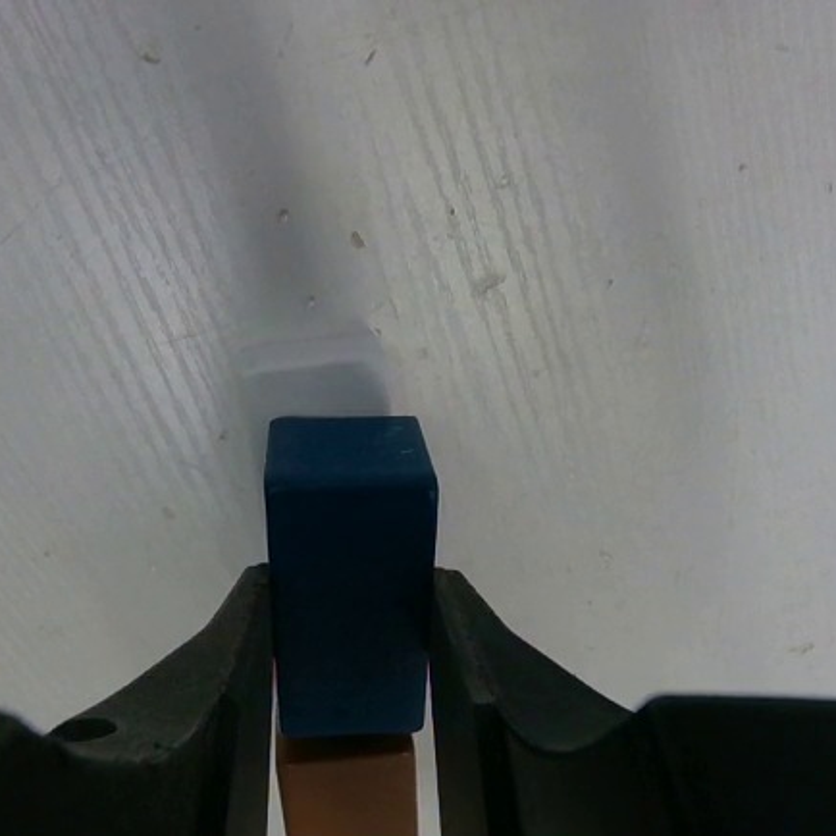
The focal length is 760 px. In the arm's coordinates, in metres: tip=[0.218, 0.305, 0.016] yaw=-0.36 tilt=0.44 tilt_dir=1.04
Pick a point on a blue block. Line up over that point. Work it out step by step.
Blue block: pixel (349, 517)
Where the gripper would land: (360, 565)
Gap right in the image ~ -0.004 m
Gap up in the image ~ 0.018 m
Image right, in the arm's axes = (cos(yaw), sin(yaw)) = (cos(-0.36), sin(-0.36)) = (0.936, -0.352)
Image up, in the arm's axes = (-sin(yaw), cos(yaw)) = (0.352, 0.936)
Move = gap right * image right + gap up * image up = -0.004 * (0.936, -0.352) + 0.018 * (0.352, 0.936) = (0.003, 0.018) m
Target = tip + move = (0.218, 0.305) + (0.003, 0.018) = (0.221, 0.323) m
Distance to move = sqrt(0.003**2 + 0.018**2) = 0.018 m
Lined up before moving (within 0.02 m)? 0.018 < 0.02, so yes
